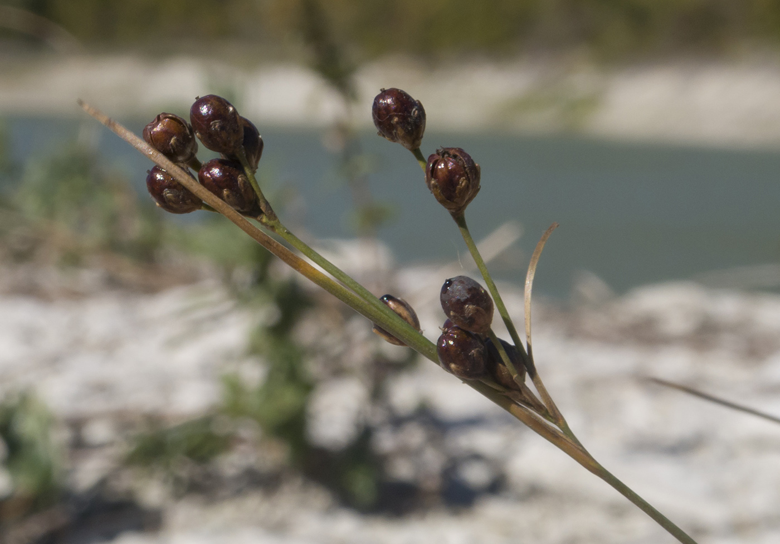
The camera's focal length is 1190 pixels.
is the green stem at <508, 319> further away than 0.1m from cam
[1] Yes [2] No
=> [2] No
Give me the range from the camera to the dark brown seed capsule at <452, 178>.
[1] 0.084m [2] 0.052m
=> [2] 0.052m
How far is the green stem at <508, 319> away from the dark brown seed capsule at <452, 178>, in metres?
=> 0.007m
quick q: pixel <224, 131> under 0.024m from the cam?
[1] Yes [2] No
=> [2] No
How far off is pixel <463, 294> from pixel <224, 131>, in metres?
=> 0.012m
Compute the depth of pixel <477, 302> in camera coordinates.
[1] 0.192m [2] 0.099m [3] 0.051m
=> [3] 0.051m
